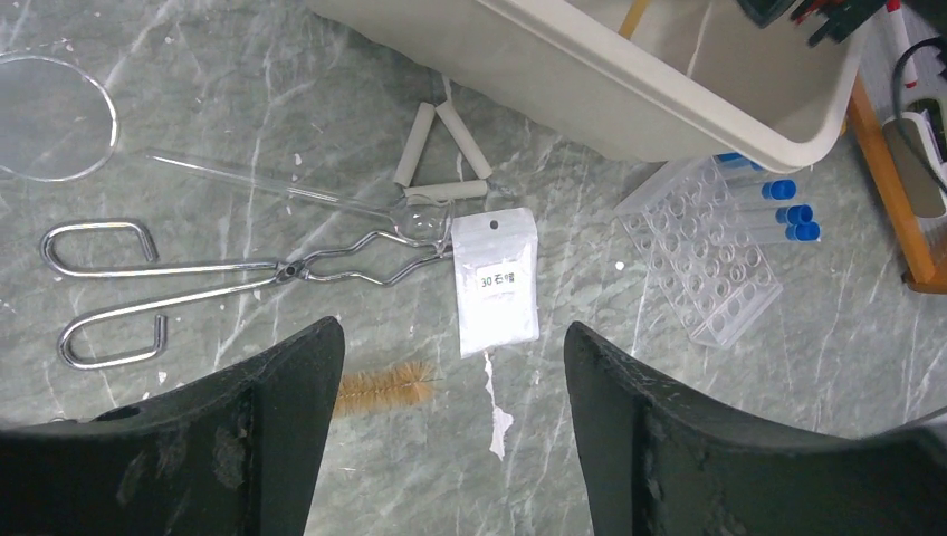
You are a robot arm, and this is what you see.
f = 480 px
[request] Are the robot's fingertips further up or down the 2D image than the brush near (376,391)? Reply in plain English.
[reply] The robot's fingertips are further up in the 2D image.
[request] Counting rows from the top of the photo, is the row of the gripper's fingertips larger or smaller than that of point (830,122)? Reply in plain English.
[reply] The row number is larger for the gripper's fingertips.
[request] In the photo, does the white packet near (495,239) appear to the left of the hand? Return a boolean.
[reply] False
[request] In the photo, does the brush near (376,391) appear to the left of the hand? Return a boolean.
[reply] True
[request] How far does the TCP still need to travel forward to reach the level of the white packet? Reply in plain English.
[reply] The white packet: 129 mm.
